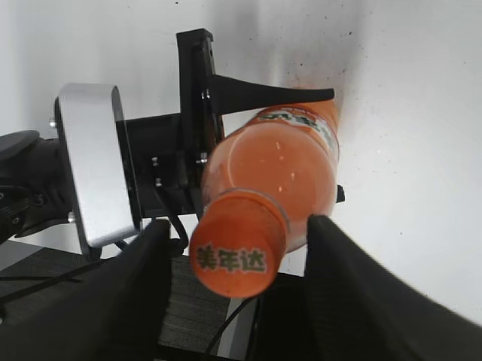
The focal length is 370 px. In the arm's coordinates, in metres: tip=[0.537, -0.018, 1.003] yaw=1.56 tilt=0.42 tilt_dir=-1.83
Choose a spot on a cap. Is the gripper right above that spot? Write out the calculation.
Cap: pixel (237, 259)
Spot straight below the gripper: (239, 244)
Error right in the picture ≈ 0.005 m
Error up in the picture ≈ 0.002 m
Picture right, in the arm's axes = (cos(yaw), sin(yaw)) = (cos(1.56), sin(1.56)) = (0.011, 1.000)
Picture up, in the arm's axes = (-sin(yaw), cos(yaw)) = (-1.000, 0.011)
Move = error right × picture right + error up × picture up = 0.005 × (0.011, 1.000) + 0.002 × (-1.000, 0.011) = (-0.002, 0.005) m
Target = tip + move = (0.537, -0.018) + (-0.002, 0.005) = (0.535, -0.013) m
Distance to move = √((-0.002)² + 0.005²) = 0.005 m
Lined up (within 0.02 m)? 0.005 < 0.02, so yes
